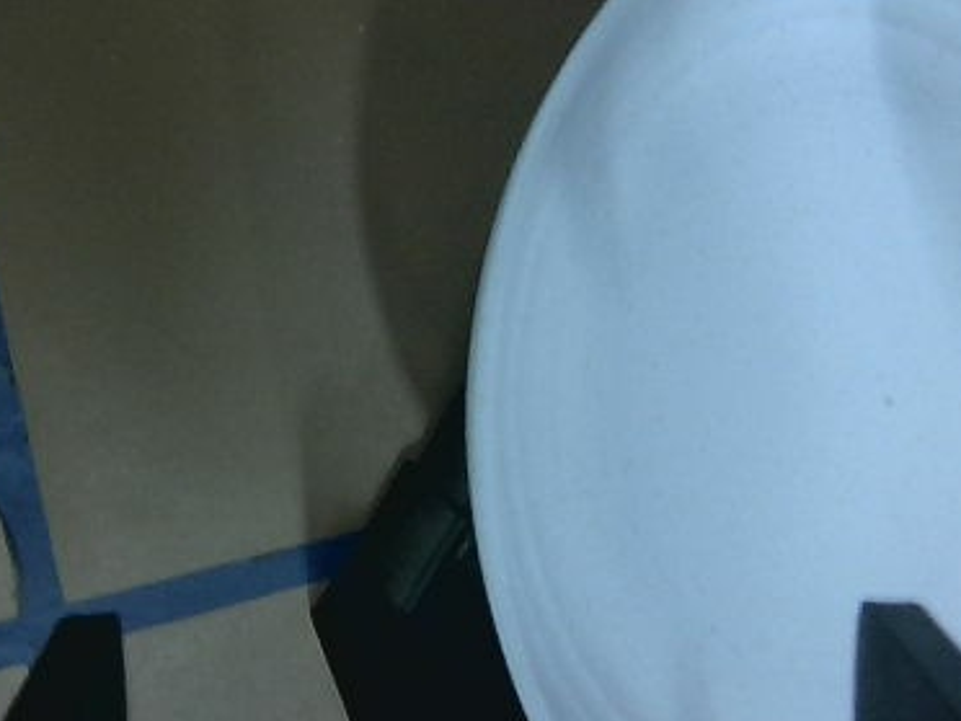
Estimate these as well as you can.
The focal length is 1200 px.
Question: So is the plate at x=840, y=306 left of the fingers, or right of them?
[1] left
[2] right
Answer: [2] right

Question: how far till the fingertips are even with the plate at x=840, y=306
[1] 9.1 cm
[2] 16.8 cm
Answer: [1] 9.1 cm

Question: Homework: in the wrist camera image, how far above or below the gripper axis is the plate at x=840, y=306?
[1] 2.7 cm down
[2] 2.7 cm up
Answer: [2] 2.7 cm up

